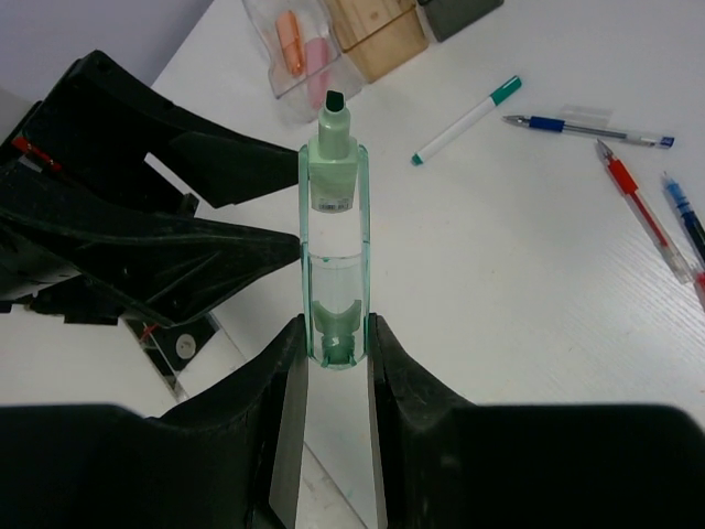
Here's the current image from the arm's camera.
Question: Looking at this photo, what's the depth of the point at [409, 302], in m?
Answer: 0.417 meters

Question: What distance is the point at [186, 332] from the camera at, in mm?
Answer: 516 millimeters

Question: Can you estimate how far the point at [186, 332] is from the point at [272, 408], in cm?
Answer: 47.3 centimeters

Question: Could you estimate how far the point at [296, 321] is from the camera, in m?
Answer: 0.136 meters

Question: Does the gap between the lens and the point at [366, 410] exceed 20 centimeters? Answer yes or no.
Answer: yes

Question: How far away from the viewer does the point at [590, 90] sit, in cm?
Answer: 38.0 centimeters

